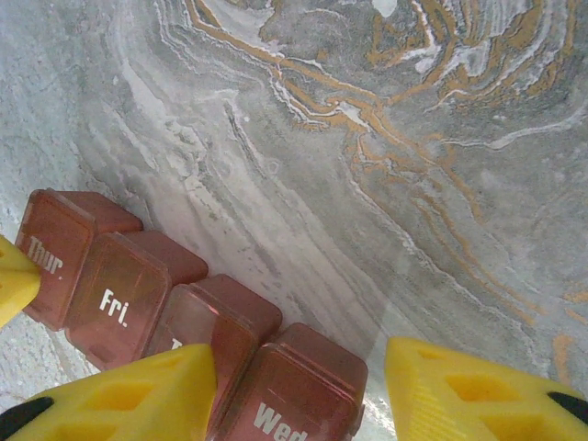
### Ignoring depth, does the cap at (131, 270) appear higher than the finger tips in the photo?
yes

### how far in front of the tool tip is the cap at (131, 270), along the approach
1.6 cm

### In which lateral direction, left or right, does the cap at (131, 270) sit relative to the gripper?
left

